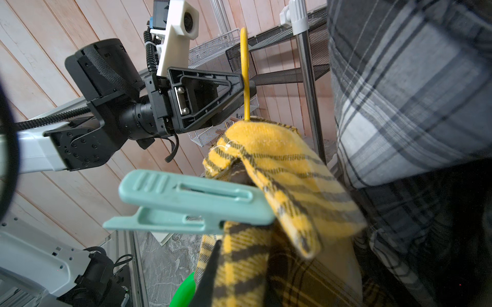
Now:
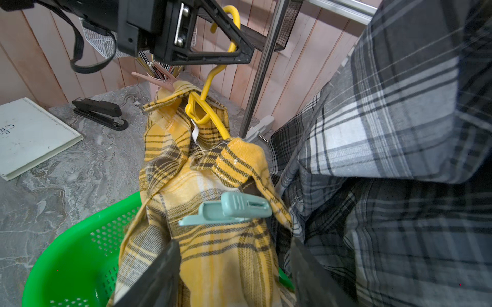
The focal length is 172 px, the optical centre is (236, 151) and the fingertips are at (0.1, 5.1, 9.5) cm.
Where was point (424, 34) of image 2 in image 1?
[361, 12]
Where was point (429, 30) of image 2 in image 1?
[362, 6]
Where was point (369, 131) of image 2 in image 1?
[375, 122]
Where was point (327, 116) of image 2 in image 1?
[339, 123]
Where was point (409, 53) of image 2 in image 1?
[360, 33]
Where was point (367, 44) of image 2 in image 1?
[332, 45]
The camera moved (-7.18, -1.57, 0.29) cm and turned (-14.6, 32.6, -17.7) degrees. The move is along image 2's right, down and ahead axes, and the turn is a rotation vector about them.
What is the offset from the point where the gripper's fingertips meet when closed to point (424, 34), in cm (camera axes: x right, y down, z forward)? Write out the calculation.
In image 1: (361, 12)
Lens distortion: small
Without the rotation = (361, 12) rotated by (14.6, -32.6, 17.7) degrees = (295, 9)
Shift in x = 295 - 424 = -129 px
Pixels from centre = 295 - 236 = 59 px
Depth = (focal length * move right - pixels from centre * move ahead) / shift = (172 * (-7.18) - 59 * 0.29) / (-129) = (-1234.96 - 17.11) / (-129) = -1252.07 / (-129) = 9.7 cm
Right of the camera: about 10.7 cm
Down from the camera: about -6.1 cm
From the fingertips = (right, down, depth) - fingertips = (10.7, -6.1, 9.7) - (0.1, 5.1, 9.5) = (10.6, -11.2, 0.2) cm
Is that point where the fingertips would close? no
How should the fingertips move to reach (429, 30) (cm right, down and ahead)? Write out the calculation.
In image 1: (362, 6)
Lens distortion: small
Without the rotation = (362, 6) rotated by (14.6, -32.6, 17.7) degrees = (298, 4)
Shift in x = 298 - 429 = -131 px
Pixels from centre = 298 - 236 = 62 px
Depth = (focal length * move right - pixels from centre * move ahead) / shift = (172 * (-7.18) - 62 * 0.29) / (-131) = (-1234.96 - 17.98) / (-131) = -1252.94 / (-131) = 9.6 cm
Right of the camera: about 10.9 cm
Down from the camera: about -6.3 cm
From the fingertips = (right, down, depth) - fingertips = (10.9, -6.3, 9.6) - (0.1, 5.1, 9.5) = (10.8, -11.4, 0.1) cm
Is that point where the fingertips would close? no
